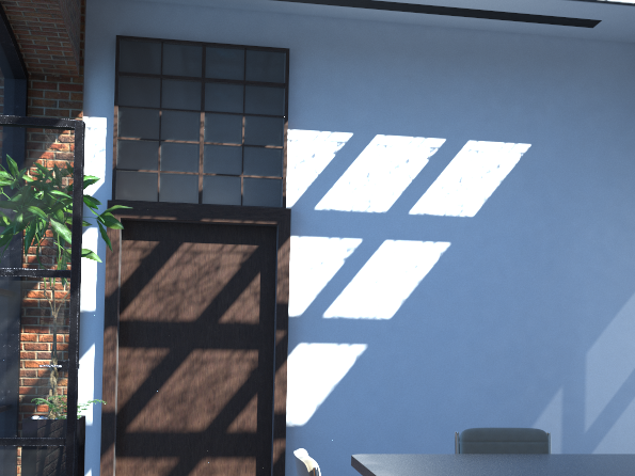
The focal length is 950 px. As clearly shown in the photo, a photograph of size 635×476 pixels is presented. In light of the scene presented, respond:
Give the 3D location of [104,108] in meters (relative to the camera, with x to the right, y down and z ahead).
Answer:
(-1.64, -0.99, 7.56)

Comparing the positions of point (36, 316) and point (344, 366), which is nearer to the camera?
point (36, 316)

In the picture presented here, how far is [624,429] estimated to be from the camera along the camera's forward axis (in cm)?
774

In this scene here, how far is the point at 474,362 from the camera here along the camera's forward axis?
7658 mm

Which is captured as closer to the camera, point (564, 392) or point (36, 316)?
point (36, 316)

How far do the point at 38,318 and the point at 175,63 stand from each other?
10.9 ft

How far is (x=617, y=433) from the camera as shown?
7.73 metres

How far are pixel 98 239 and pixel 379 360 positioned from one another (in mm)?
2381

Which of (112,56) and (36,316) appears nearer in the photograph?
(36,316)

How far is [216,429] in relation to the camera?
293 inches

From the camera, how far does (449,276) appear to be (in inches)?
304

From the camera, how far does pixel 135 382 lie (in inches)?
292

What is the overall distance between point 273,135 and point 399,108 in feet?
3.48

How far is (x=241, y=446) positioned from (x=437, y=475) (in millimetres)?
3672

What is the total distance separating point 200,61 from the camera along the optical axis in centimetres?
763

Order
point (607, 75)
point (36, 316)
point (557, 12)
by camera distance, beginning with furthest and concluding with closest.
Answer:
point (607, 75) > point (557, 12) > point (36, 316)

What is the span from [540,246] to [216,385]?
2906mm

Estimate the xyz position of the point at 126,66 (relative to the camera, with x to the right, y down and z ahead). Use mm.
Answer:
(-1460, -1305, 7563)

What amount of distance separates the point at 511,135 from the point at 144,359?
3.50 meters

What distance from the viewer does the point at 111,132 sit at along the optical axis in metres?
7.54

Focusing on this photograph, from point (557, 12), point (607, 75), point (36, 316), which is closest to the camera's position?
point (36, 316)

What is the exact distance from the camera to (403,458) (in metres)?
4.60

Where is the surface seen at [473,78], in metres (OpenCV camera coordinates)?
(1.29, -1.32, 7.91)
